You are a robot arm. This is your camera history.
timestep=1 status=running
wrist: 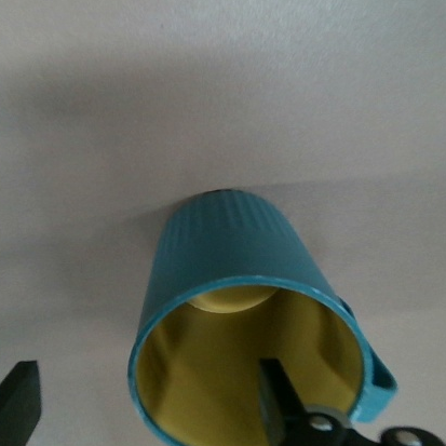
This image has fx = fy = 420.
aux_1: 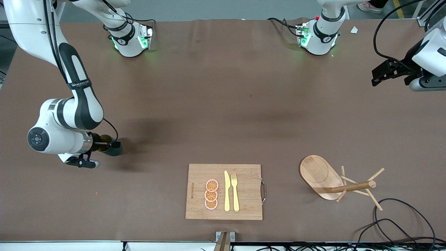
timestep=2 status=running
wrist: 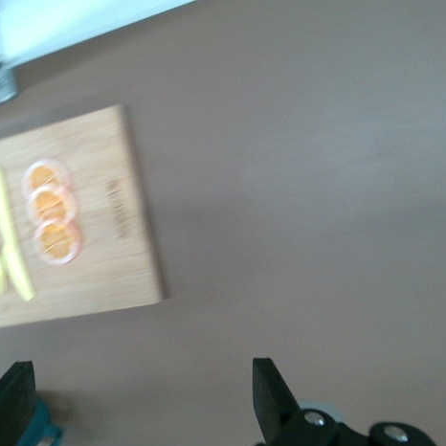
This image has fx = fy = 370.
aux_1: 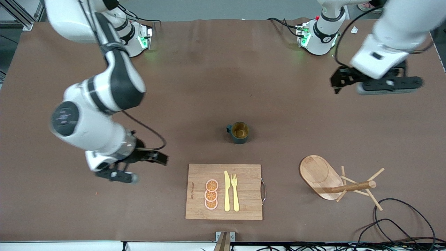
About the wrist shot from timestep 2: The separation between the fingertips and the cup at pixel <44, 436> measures 16.4 inches.
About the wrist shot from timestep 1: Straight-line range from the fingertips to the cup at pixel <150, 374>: 0.2 inches.
